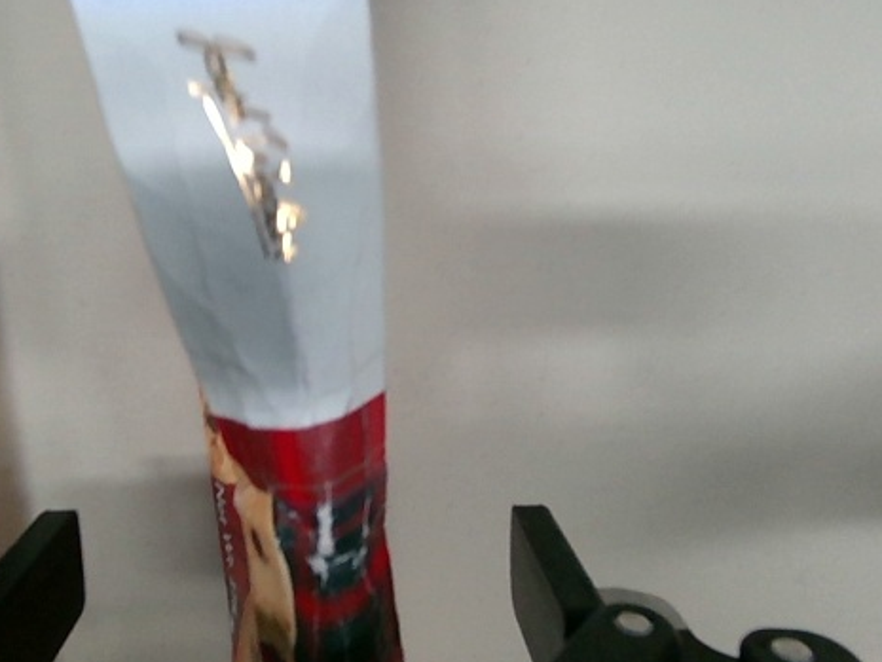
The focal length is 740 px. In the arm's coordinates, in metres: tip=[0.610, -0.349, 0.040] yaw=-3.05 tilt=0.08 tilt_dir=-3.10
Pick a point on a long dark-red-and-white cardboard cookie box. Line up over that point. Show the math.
Long dark-red-and-white cardboard cookie box: at (274, 247)
Spot straight below the gripper: (290, 511)
Offset right in the image ≈ -0.001 m
Offset up in the image ≈ 0.067 m
Image right, in the arm's axes = (cos(yaw), sin(yaw)) = (cos(-3.05), sin(-3.05)) = (-0.996, -0.091)
Image up, in the arm's axes = (-sin(yaw), cos(yaw)) = (0.091, -0.996)
Move = offset right · image right + offset up · image up = -0.001 · (-0.996, -0.091) + 0.067 · (0.091, -0.996) = (0.007, -0.067) m
Goal = tip + move = (0.610, -0.349) + (0.007, -0.067) = (0.617, -0.416) m
Distance to move = √(0.007² + (-0.067)²) = 0.067 m
Lined up already (within 0.02 m)? 0.067 ≥ 0.02, so no
